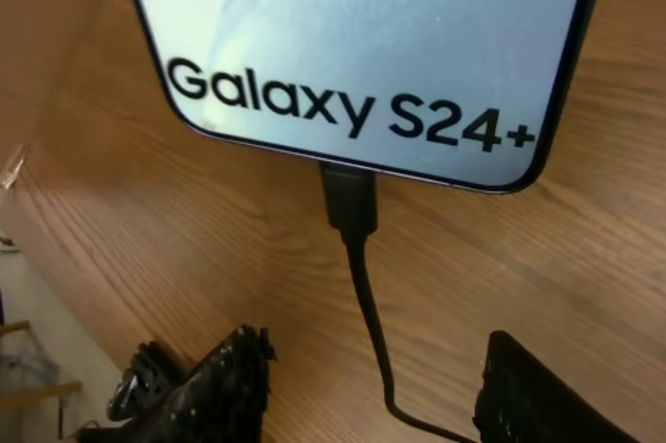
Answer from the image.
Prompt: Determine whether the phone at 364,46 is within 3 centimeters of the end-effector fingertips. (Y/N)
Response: N

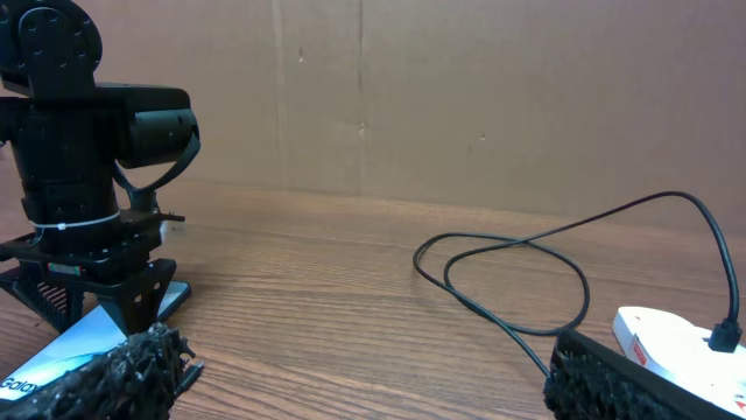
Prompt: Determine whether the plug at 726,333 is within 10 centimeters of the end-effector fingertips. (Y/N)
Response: N

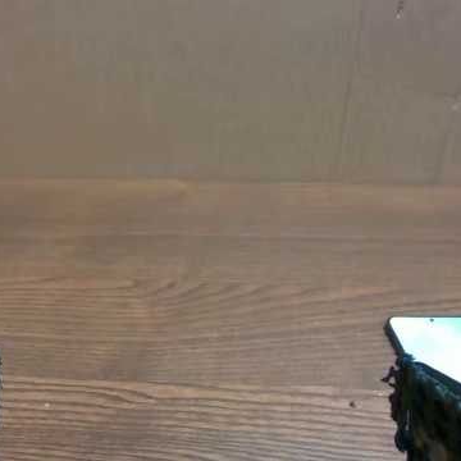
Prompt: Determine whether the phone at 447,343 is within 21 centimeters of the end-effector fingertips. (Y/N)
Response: N

